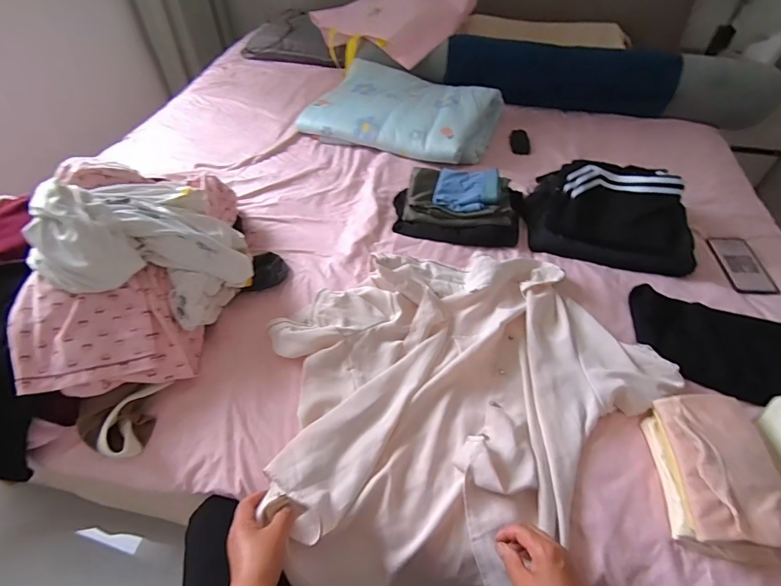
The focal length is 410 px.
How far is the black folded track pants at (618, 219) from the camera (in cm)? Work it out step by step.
Opposite edges: (521, 207), (690, 231)
Actual span ≈ 37.4 cm
Span in the image = √((690 - 521)² + (231 - 207)²) = 171 px
Distance = focal length · actual span / span in the image = 410 · 37.4 / 171 = 89.7 cm
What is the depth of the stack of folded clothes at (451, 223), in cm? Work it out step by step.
Opposite edges: (393, 199), (519, 216)
Actual span ≈ 29.4 cm
Span in the image = √((519 - 393)² + (216 - 199)²) = 127 px
Distance = focal length · actual span / span in the image = 410 · 29.4 / 127 = 94.9 cm
